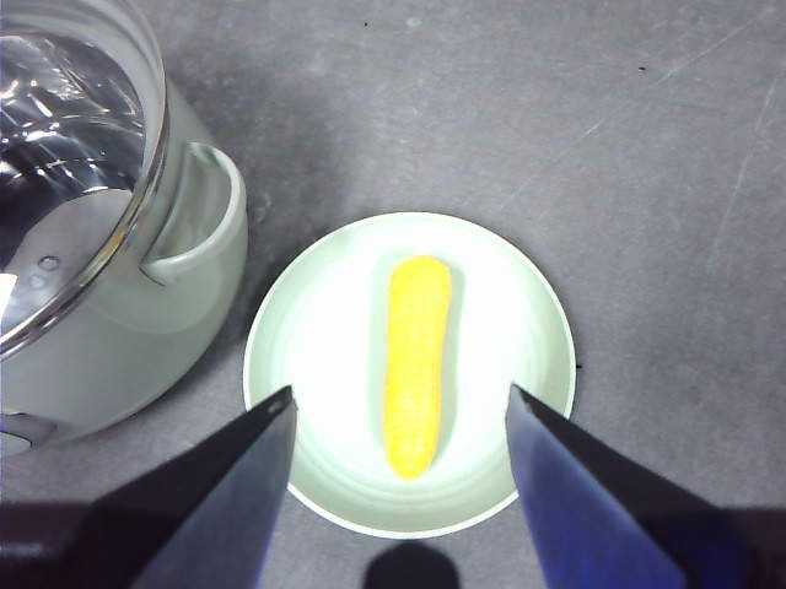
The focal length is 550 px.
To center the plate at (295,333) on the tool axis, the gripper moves 7.0 cm left and 8.3 cm down.
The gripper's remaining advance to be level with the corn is 16.5 cm.
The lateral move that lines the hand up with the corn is 0.8 cm right.
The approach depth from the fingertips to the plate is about 21.3 cm.
